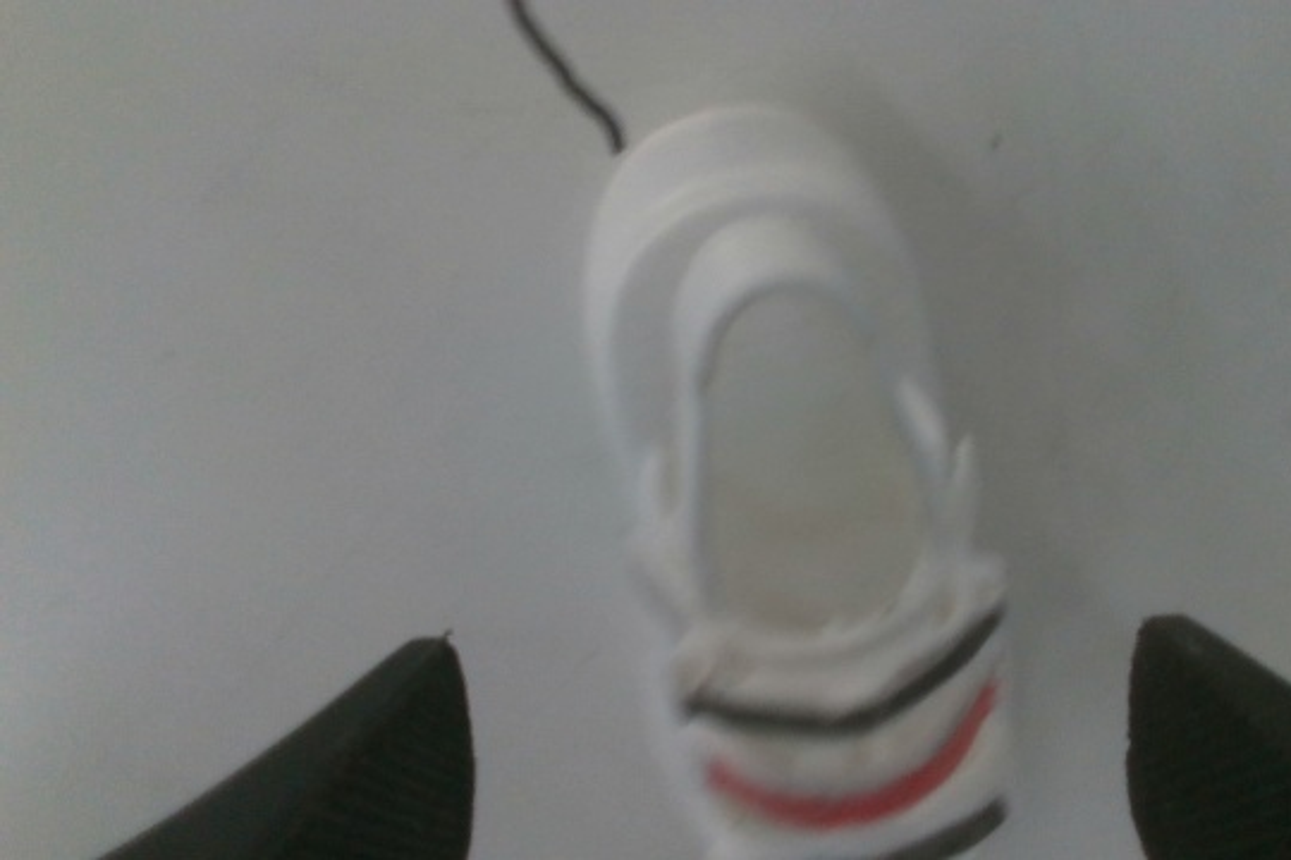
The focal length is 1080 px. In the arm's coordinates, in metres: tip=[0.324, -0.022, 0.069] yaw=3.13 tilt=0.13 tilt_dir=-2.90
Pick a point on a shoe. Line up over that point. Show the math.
Shoe: pixel (802, 478)
Spot straight below the gripper: (767, 554)
Error right in the image ≈ 0.006 m
Error up in the image ≈ 0.011 m
Image right, in the arm's axes = (cos(yaw), sin(yaw)) = (cos(3.13), sin(3.13)) = (-1.000, 0.012)
Image up, in the arm's axes = (-sin(yaw), cos(yaw)) = (-0.012, -1.000)
Move = error right × image right + error up × image up = 0.006 × (-1.000, 0.012) + 0.011 × (-0.012, -1.000) = (-0.006, -0.011) m
New position = tip + move = (0.324, -0.022) + (-0.006, -0.011) = (0.318, -0.033) m
Distance to move = √((-0.006)² + (-0.011)²) = 0.013 m
Lined up to begin with (within 0.02 m)? 0.013 < 0.02, so yes
